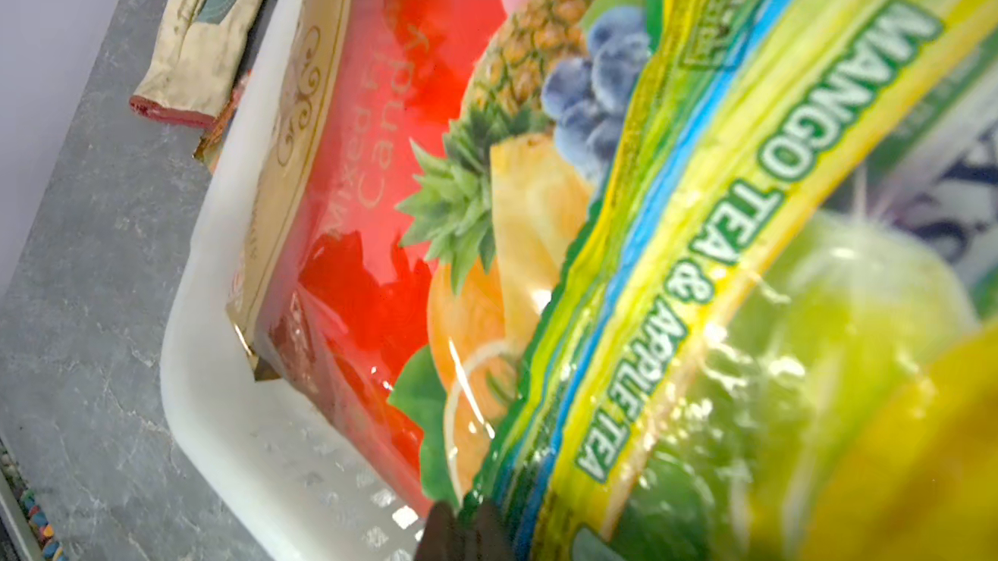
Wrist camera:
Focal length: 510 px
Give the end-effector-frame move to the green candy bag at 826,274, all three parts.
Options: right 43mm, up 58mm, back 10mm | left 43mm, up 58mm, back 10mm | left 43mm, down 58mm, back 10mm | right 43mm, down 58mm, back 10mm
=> right 43mm, up 58mm, back 10mm
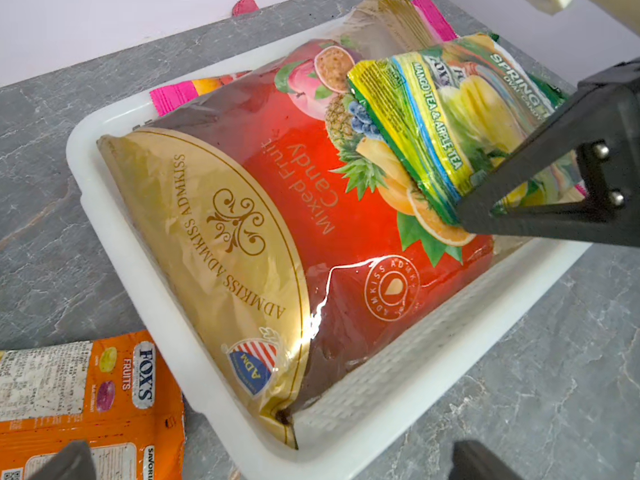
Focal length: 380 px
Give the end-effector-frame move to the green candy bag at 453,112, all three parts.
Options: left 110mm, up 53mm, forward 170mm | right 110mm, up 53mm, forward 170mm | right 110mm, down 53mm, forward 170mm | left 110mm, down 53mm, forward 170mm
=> right 110mm, up 53mm, forward 170mm
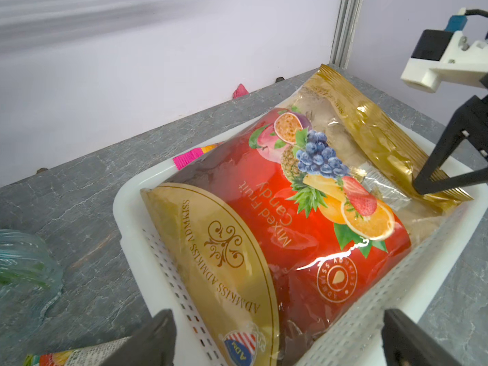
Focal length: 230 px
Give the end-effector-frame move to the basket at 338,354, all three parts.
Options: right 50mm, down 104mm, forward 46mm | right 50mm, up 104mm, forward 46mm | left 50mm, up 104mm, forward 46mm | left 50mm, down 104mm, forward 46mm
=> right 50mm, down 104mm, forward 46mm
